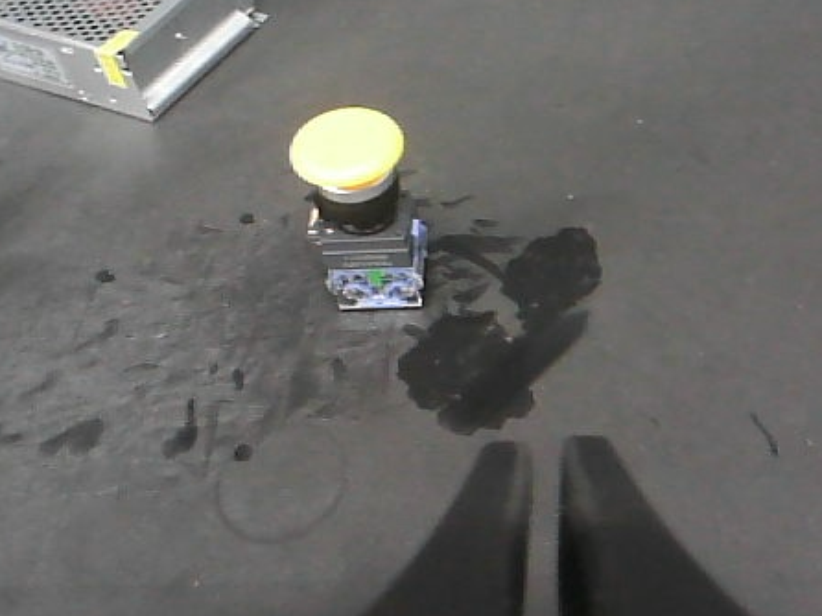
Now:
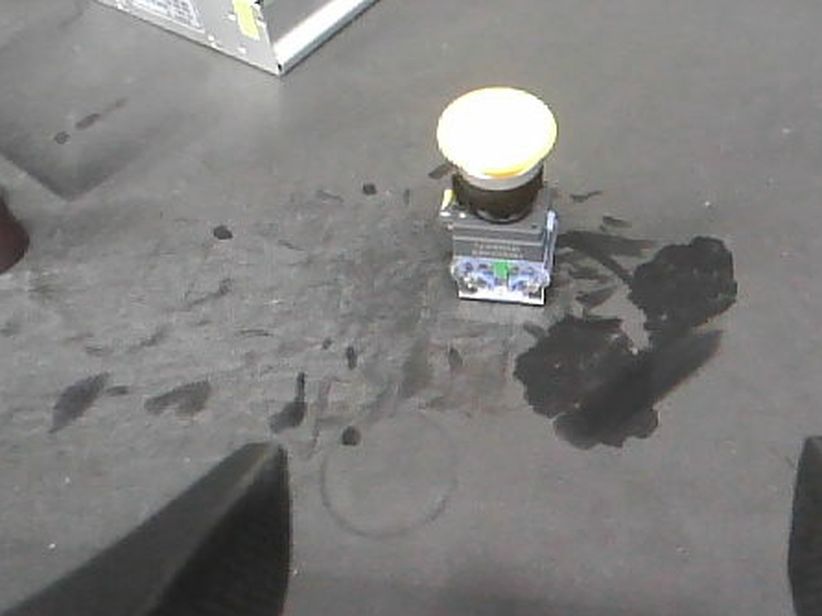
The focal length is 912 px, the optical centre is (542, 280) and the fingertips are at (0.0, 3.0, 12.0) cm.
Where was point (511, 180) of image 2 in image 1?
[366, 192]
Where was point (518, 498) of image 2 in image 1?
[407, 488]
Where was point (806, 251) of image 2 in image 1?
[662, 230]
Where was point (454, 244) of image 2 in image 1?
[325, 259]
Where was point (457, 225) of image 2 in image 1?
[325, 241]
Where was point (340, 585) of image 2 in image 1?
[240, 591]
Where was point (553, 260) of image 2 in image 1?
[426, 265]
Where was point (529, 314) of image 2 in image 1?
[409, 317]
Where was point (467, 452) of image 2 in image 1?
[356, 452]
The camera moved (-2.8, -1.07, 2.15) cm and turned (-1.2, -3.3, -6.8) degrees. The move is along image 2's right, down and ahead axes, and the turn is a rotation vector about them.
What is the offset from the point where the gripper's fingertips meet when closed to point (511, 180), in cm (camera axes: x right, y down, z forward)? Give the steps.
Match in image 1: (366, 192)
Lens distortion: small
Without the rotation = (366, 192) rotated by (1.2, 3.3, 6.8) degrees = (432, 157)
Disparity in x = 432 - 511 = -79 px
Pixels from centre = 432 - 542 = -110 px
Depth = (focal length × move right - pixels from centre × move ahead) / disparity = (912 × (-2.8) - (-110) × 2.15) / (-79) = (-2553.6 - (-236.5)) / (-79) = -2317.1 / (-79) = 29.3 cm
Right of the camera = (x - centre x) × depth / focal length = (511 - 542) × 29.3 / 912 = -1.0 cm
Down from the camera = (y - centre y) × depth / focal length = (180 - 280) × 29.3 / 912 = -3.2 cm
From the fingertips = (right, down, depth) - fingertips = (-1.0, -3.2, 29.3) - (0.0, 3.0, 12.0) = (-1.0, -6.2, 17.3) cm
Is that point where the fingertips would close? no
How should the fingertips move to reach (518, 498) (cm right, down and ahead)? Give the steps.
Match in image 1: (407, 488)
Lens distortion: small
Without the rotation = (407, 488) rotated by (1.2, 3.3, 6.8) degrees = (438, 452)
Disparity in x = 438 - 518 = -80 px
Pixels from centre = 438 - 542 = -104 px
Depth = (focal length × move right - pixels from centre × move ahead) / disparity = (912 × (-2.8) - (-104) × 2.15) / (-80) = (-2553.6 - (-223.6)) / (-80) = -2330 / (-80) = 29.1 cm
Right of the camera = (x - centre x) × depth / focal length = (518 - 542) × 29.1 / 912 = -0.8 cm
Down from the camera = (y - centre y) × depth / focal length = (498 - 280) × 29.1 / 912 = 7.0 cm
From the fingertips = (right, down, depth) - fingertips = (-0.8, 7.0, 29.1) - (0.0, 3.0, 12.0) = (-0.8, 4.0, 17.1) cm
Is that point where the fingertips would close? no
